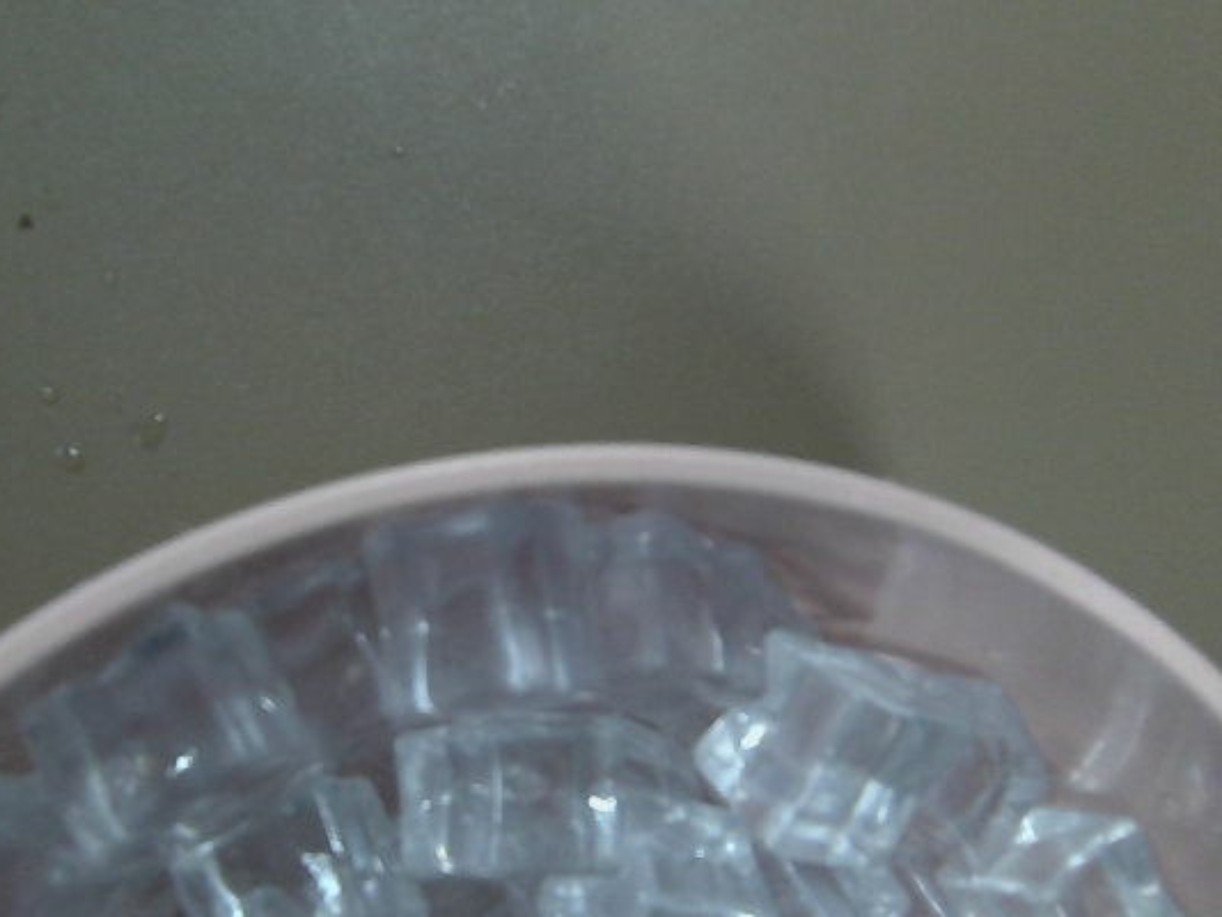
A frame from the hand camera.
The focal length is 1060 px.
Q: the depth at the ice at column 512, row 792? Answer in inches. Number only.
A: 5.5
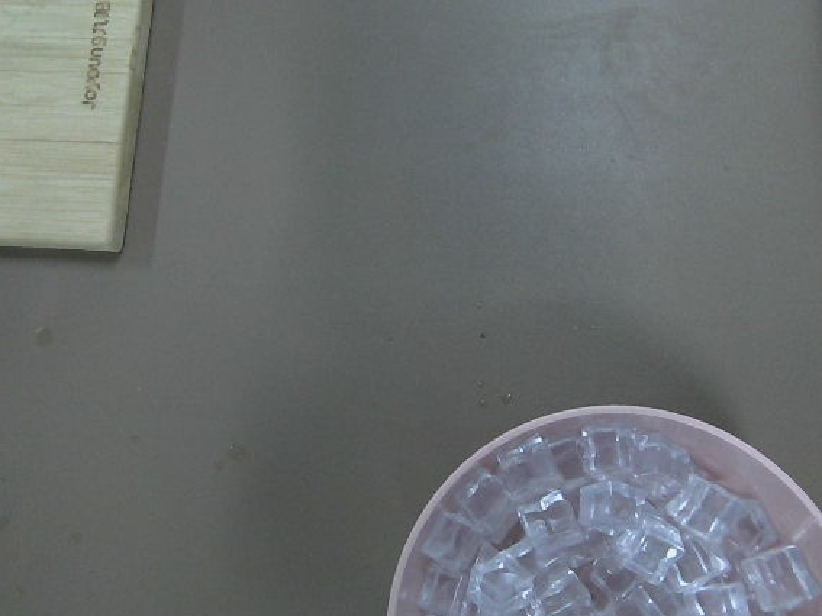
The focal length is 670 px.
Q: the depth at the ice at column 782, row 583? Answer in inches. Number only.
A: 12.0
